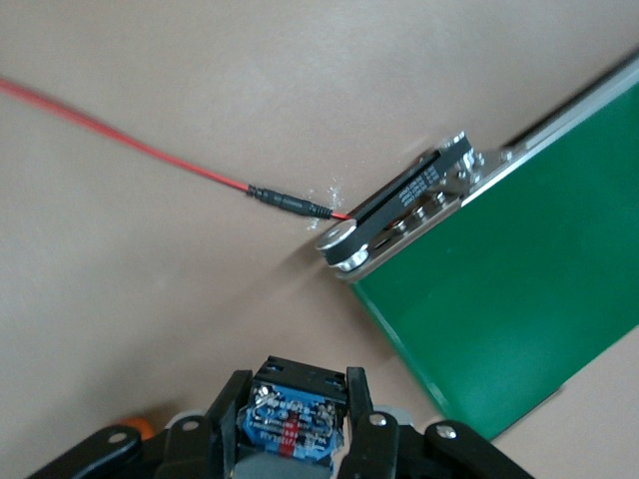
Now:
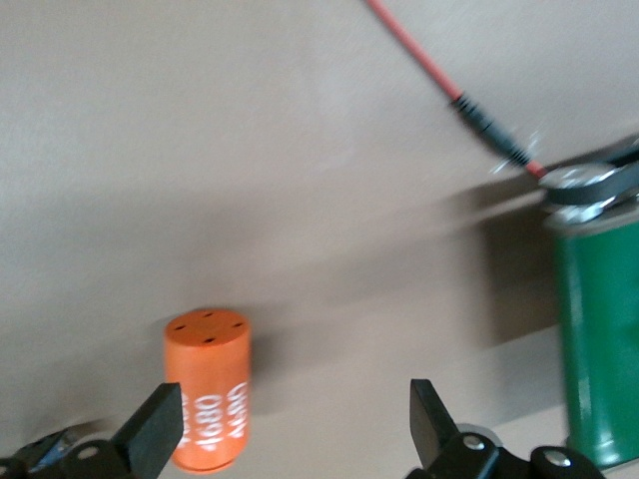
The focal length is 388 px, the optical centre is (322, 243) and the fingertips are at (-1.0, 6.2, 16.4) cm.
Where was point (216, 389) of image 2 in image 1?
out of view
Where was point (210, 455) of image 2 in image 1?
out of view
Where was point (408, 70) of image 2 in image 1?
[197, 182]
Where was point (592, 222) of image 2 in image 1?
[364, 263]
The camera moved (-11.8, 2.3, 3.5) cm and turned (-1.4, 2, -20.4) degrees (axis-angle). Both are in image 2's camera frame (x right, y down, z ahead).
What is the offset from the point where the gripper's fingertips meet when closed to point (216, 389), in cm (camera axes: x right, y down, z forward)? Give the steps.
Match in image 1: out of view, so can't triangulate
Estimated depth: about 20.4 cm
Right of the camera = (x - centre x) * depth / focal length = (216 - 322) * 20.4 / 388 = -5.6 cm
Down from the camera = (y - centre y) * depth / focal length = (389 - 243) * 20.4 / 388 = 7.7 cm
From the fingertips = (right, down, depth) - fingertips = (-5.6, 7.7, 20.4) - (-1.0, 6.2, 16.4) = (-4.6, 1.5, 4.0) cm
Between the fingers? no
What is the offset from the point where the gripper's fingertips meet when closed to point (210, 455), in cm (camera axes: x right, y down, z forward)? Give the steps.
Match in image 1: out of view, so can't triangulate
Estimated depth: about 21.3 cm
Right of the camera = (x - centre x) * depth / focal length = (210 - 322) * 21.3 / 388 = -6.1 cm
Down from the camera = (y - centre y) * depth / focal length = (455 - 243) * 21.3 / 388 = 11.6 cm
From the fingertips = (right, down, depth) - fingertips = (-6.1, 11.6, 21.3) - (-1.0, 6.2, 16.4) = (-5.1, 5.4, 4.9) cm
Between the fingers? no
